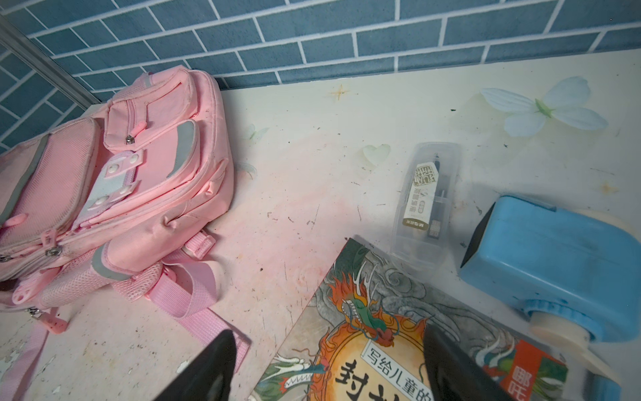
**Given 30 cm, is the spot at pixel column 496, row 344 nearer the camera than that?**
Yes.

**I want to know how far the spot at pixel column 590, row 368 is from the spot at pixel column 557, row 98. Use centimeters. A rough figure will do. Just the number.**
26

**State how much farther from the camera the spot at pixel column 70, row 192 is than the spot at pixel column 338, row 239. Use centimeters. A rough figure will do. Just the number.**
6

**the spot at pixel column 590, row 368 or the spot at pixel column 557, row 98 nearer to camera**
spot at pixel column 590, row 368

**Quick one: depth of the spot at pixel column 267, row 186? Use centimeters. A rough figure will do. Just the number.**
30

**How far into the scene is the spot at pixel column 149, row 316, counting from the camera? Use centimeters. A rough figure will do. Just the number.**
25

